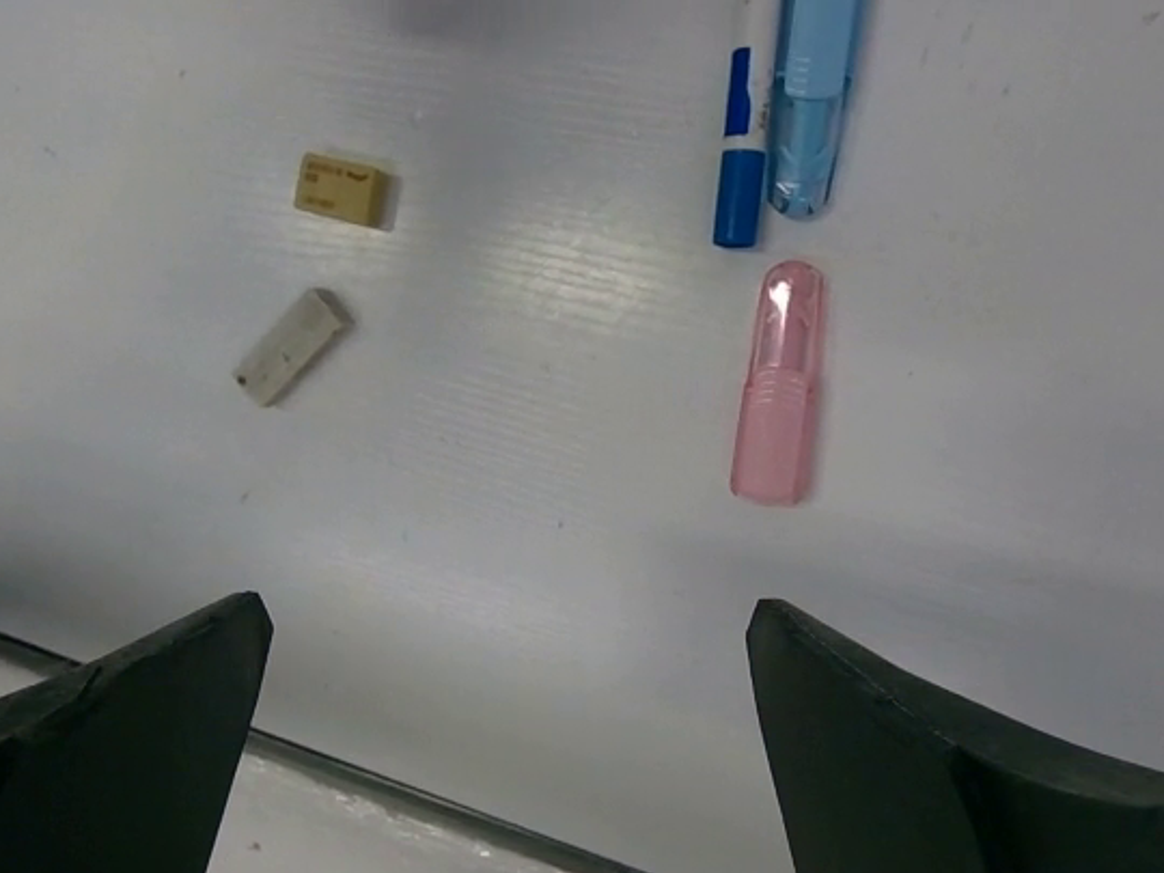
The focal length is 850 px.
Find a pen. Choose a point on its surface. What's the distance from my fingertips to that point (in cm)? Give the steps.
Where the fingertips would meet: at (503, 615), depth ≈ 14.9 cm
Pen: at (811, 70), depth ≈ 27.4 cm
Forward = object depth - fingertip depth = 27.4 - 14.9 = 12.5 cm
Right of the fingertips ≈ 9.6 cm
Down from the fingertips ≈ -16.2 cm
Distance = √(forward² + right² + down²) = √(12.5² + 9.6² + (-16.2)²) = 22.6 cm
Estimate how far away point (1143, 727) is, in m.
0.29
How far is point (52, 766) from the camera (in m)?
0.09
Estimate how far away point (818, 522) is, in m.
0.31
